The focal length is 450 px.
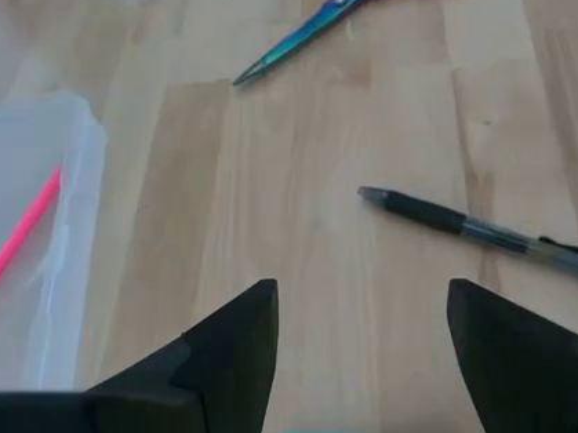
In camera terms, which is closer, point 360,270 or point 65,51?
point 360,270

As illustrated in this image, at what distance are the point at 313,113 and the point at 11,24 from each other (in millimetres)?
309

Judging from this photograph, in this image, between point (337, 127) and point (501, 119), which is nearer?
point (501, 119)

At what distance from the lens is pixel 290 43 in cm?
29.1

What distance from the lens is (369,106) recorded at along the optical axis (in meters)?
0.257

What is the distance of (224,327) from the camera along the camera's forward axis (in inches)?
3.14

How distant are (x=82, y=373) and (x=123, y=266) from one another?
0.188 feet

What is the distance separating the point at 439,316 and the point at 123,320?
15.9 cm

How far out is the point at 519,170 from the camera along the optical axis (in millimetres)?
212

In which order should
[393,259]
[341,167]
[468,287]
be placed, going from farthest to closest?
1. [341,167]
2. [393,259]
3. [468,287]

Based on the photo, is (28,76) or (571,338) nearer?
(571,338)

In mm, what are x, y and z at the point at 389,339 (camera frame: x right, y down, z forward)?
(45, 55, 194)

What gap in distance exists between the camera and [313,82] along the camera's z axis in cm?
27.8

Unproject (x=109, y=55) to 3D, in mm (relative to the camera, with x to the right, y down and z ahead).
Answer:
(-134, -121, 348)

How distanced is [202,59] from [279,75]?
0.063 meters

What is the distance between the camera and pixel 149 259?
251 mm

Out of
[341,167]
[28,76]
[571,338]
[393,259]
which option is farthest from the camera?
[28,76]

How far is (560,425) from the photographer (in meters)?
0.061

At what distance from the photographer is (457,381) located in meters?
0.178

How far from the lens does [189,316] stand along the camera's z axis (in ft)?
0.748

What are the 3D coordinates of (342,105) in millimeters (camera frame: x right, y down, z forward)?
(32, -66, 263)

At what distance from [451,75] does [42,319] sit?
0.807 feet

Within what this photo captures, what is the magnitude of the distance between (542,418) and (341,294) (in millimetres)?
145
